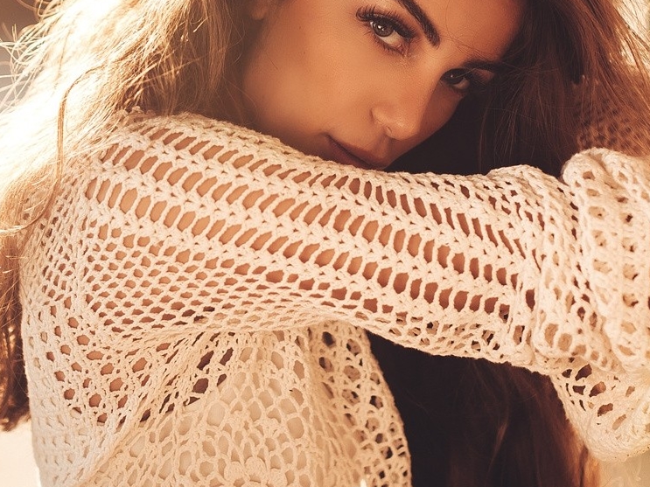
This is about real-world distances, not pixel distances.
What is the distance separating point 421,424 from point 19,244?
594mm

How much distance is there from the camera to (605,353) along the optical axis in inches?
45.5

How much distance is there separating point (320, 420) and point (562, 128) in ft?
1.58

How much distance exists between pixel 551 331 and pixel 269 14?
25.3 inches

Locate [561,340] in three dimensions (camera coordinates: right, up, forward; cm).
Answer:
(20, -8, 114)

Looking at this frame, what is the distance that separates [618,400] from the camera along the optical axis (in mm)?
1187

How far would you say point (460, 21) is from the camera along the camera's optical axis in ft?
5.05

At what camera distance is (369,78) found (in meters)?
1.54

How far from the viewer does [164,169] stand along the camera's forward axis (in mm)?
1314

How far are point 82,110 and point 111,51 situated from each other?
0.10m

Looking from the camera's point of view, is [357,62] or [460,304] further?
[357,62]

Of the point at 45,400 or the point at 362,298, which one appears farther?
the point at 45,400

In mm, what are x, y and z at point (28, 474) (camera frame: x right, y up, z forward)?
(-982, -760, 4455)

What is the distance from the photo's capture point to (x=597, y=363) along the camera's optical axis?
1167 millimetres

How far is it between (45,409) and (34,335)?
0.09 m

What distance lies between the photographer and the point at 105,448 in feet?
4.67

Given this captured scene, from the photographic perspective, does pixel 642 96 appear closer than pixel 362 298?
No

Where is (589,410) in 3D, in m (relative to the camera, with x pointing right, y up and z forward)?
(0.24, -0.15, 1.21)

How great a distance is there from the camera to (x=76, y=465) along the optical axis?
146 cm

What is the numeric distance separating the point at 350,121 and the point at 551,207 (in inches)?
18.1

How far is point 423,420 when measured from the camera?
1.80 metres
